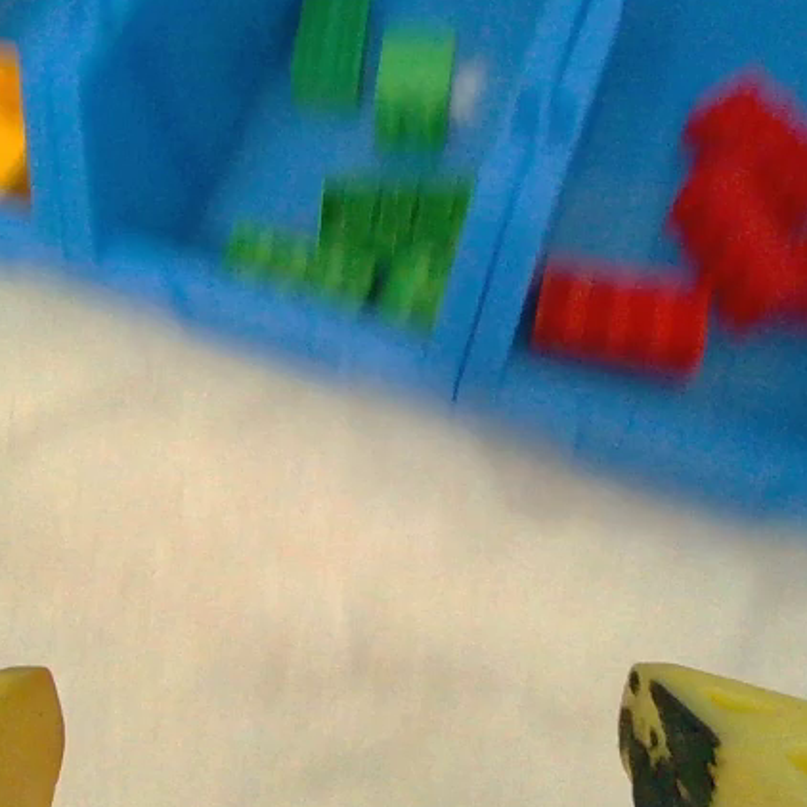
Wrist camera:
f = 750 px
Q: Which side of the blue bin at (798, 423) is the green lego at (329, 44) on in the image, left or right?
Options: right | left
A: left
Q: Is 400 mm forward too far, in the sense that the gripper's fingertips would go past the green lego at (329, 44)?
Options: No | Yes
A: Yes
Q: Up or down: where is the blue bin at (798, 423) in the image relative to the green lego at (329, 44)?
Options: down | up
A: down
